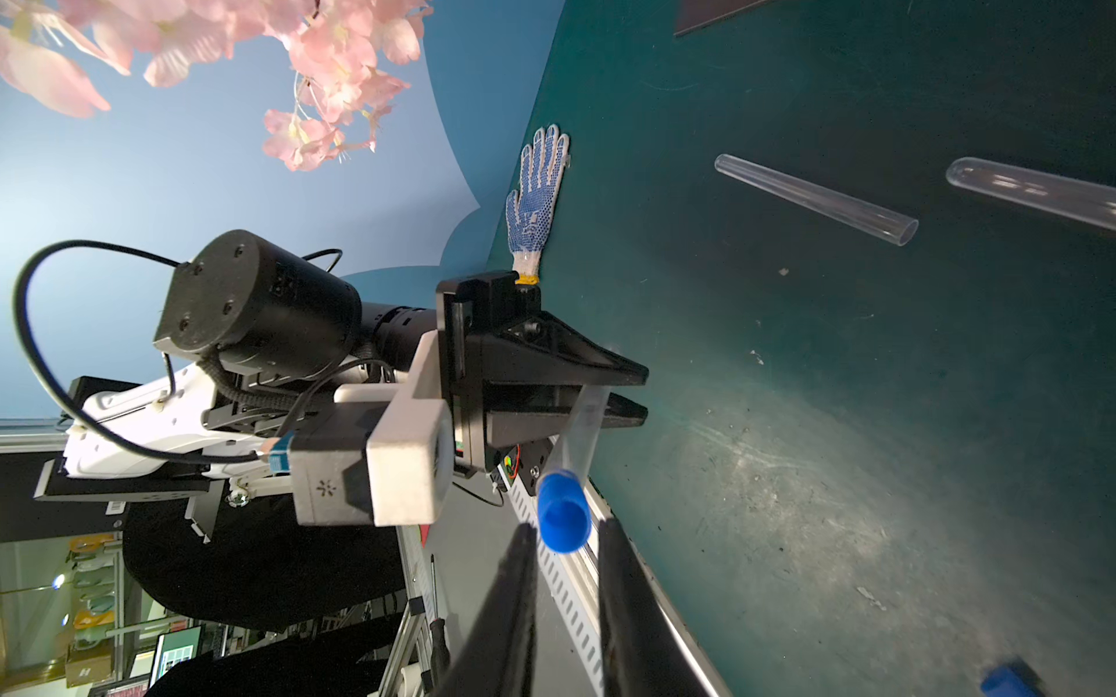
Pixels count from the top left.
What would you say the width of the blue stopper near column 564, row 509 is? Roughly is fine.
About 14 millimetres, judging by the image.
Which of the blue-dotted work glove and the tube near column 877, row 221 is the camera farther from?
The more distant is the blue-dotted work glove.
Could you estimate how far the blue stopper near column 564, row 509 is from the camera? Roughly is fine.
Somewhere near 108 millimetres.
